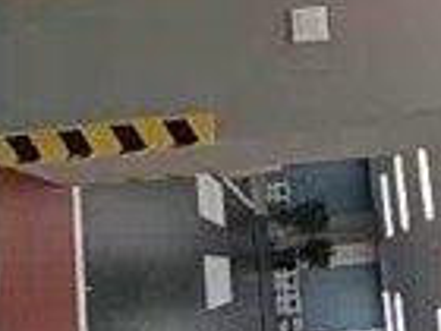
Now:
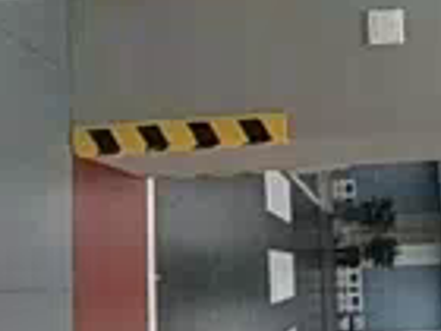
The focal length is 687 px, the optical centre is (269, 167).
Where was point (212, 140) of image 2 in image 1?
[138, 143]
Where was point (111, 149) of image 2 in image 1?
[32, 157]
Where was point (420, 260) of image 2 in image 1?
[355, 259]
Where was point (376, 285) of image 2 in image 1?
[313, 286]
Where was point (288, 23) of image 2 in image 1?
[211, 23]
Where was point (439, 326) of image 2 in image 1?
[376, 323]
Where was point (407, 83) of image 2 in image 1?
[333, 80]
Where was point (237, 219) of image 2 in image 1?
[170, 225]
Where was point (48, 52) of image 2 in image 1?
out of view
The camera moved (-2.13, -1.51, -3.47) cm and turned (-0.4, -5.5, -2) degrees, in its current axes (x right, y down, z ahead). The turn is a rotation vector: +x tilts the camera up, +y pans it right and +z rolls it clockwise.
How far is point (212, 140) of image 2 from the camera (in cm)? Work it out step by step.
In image 1: (138, 143)
Lens distortion: small
With the camera's turn undone = (138, 143) rotated by (0.4, 5.5, 2) degrees = (206, 135)
Parallax in x = 206 − 212 = -6 px, too small to triangulate
Estimated depth ≈ 245.0 cm
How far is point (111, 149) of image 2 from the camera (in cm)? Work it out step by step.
In image 1: (32, 157)
Lens distortion: small
With the camera's turn undone = (32, 157) rotated by (0.4, 5.5, 2) degrees = (104, 146)
Parallax in x = 104 − 111 = -7 px, too small to triangulate
Estimated depth ≈ 253.1 cm
